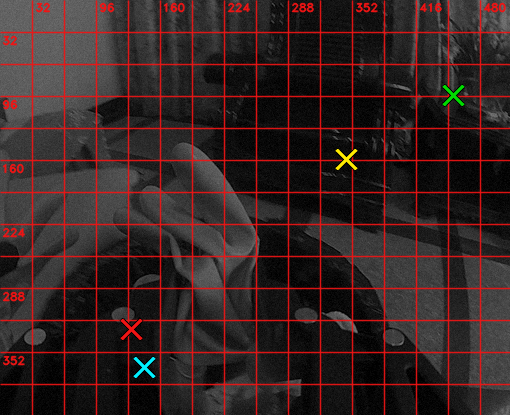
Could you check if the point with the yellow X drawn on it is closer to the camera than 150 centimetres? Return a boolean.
true
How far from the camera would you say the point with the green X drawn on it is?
127.8 centimetres
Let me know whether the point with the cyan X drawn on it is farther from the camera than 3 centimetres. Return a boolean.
true
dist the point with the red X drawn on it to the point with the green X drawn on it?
180.2 centimetres
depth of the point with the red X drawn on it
6.9 centimetres
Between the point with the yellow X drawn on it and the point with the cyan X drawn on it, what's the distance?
106.9 centimetres
